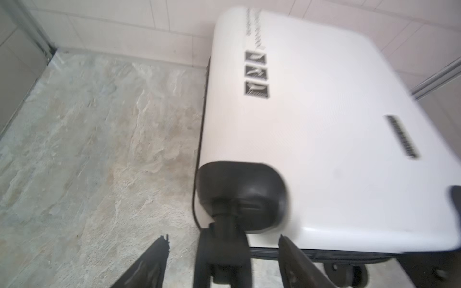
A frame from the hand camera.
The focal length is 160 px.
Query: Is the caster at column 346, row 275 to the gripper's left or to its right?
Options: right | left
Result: right
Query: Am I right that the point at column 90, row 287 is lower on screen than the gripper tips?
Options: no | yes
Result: yes
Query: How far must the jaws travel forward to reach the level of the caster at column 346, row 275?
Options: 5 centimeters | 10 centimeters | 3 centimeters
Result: 10 centimeters
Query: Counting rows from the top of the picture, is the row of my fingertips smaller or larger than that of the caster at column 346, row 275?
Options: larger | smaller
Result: smaller
